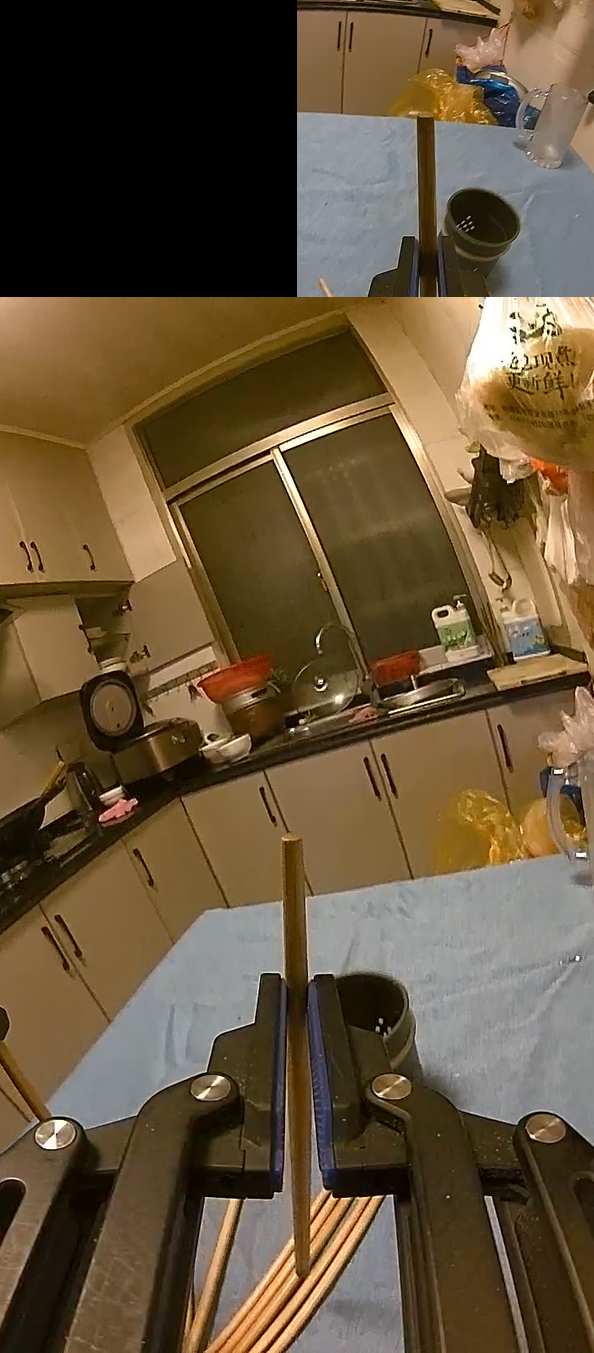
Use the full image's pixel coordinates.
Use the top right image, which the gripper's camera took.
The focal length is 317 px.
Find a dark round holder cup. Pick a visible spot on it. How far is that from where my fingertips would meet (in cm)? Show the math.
Where the fingertips would meet: at (427, 246), depth ~ 13.1 cm
Dark round holder cup: at (482, 228), depth ~ 36.3 cm
Forward = object depth - fingertip depth = 36.3 - 13.1 = 23.2 cm
Right of the fingertips ~ 6.4 cm
Down from the fingertips ~ 4.1 cm
Straight-line distance = sqrt(forward**2 + right**2 + down**2) = sqrt(23.2**2 + 6.4**2 + 4.1**2) = 24.4 cm
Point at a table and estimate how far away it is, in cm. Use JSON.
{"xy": [307, 192], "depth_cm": 43.5}
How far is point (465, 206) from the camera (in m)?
0.354
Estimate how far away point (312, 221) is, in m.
0.397
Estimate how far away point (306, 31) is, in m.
1.299
